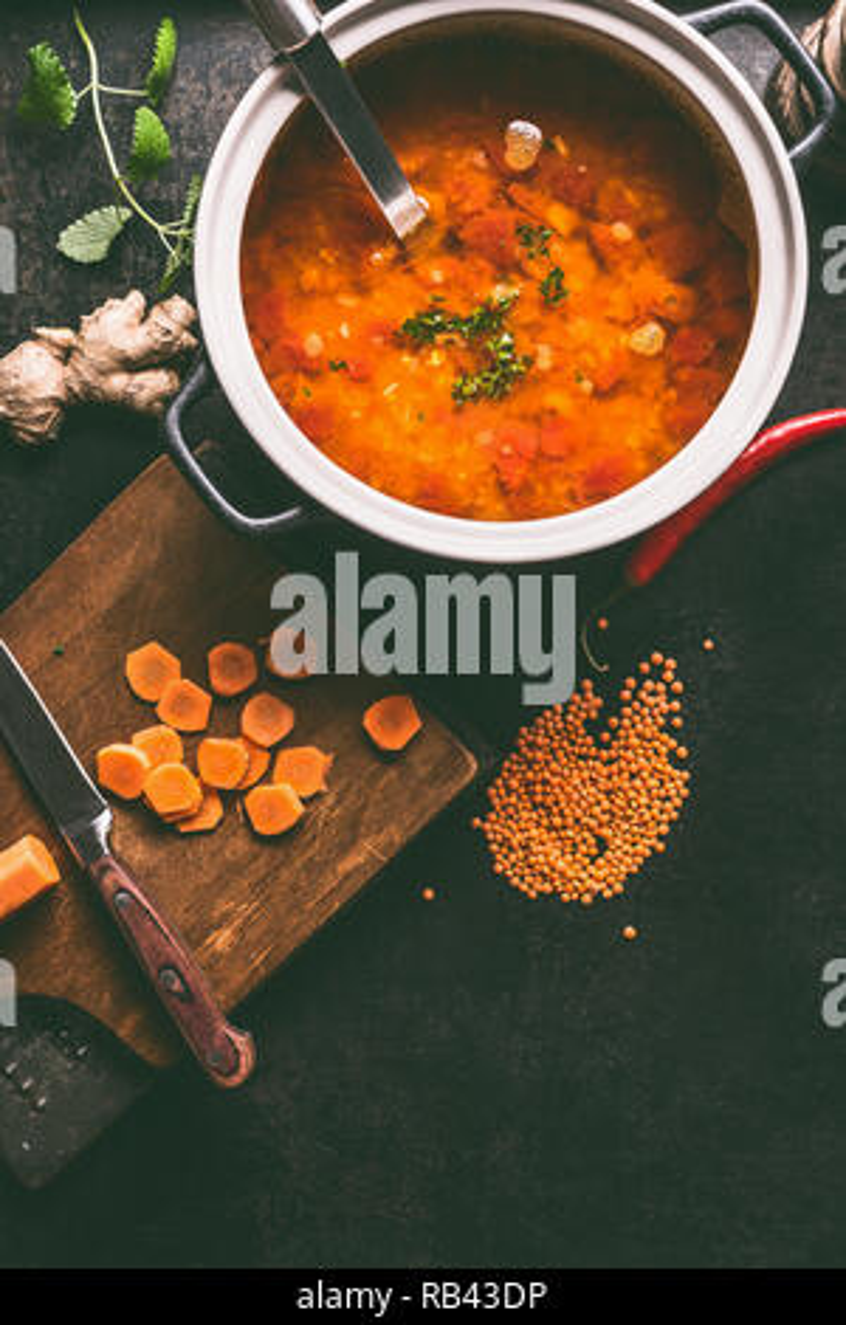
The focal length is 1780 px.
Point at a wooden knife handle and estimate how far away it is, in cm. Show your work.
Pixel: (176, 976)
Endpoints: (100, 858), (241, 1083)
Size in pixels = √((241 - 100)² + (1083 - 858)²) = 266 px
Physical size ≈ 11.3 cm
Distance from the camera = focal length × physical size / size in pixels = 1780 × 11.3 / 266 = 75.6 cm
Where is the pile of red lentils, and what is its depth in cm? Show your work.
Pixel: (590, 790)
Endpoints: (517, 886), (678, 675)
Size in pixels = √((678 - 517)² + (886 - 675)²) = 265 px
Physical size ≈ 12.1 cm
Distance from the camera = focal length × physical size / size in pixels = 1780 × 12.1 / 265 = 81.3 cm
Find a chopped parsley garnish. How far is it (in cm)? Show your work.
Pixel: (475, 334)
Endpoints: (427, 308), (517, 379)
Size in pixels = √((517 - 427)² + (379 - 308)²) = 115 px
Physical size ≈ 4.4 cm
Distance from the camera = focal length × physical size / size in pixels = 1780 × 4.4 / 115 = 68.1 cm
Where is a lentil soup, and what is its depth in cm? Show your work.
Pixel: (497, 283)
Endpoints: (249, 317), (745, 255)
Size in pixels = √((745 - 249)² + (317 - 255)²) = 500 px
Physical size ≈ 19.2 cm
Distance from the camera = focal length × physical size / size in pixels = 1780 × 19.2 / 500 = 68.4 cm
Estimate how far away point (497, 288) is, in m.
0.680
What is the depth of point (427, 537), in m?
0.664
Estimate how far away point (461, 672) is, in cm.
80.0
